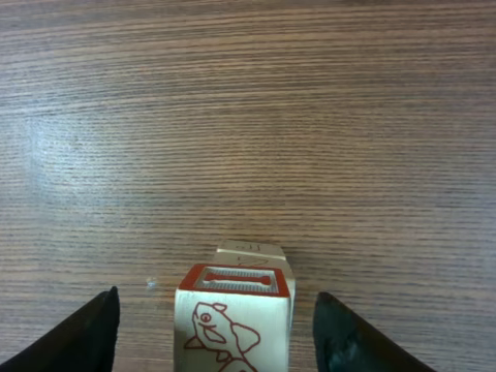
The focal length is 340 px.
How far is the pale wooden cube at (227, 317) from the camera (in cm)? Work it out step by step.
Physical size ≈ 2.9 cm
Endpoints: (175, 317), (288, 317)
Size in the image = 288 - 175 = 113 px
Depth = focal length · physical size / size in the image = 340 · 2.9 / 113 = 8.7 cm
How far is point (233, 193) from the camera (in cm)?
17.6
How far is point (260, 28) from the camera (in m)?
0.175
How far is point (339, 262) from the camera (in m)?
0.171
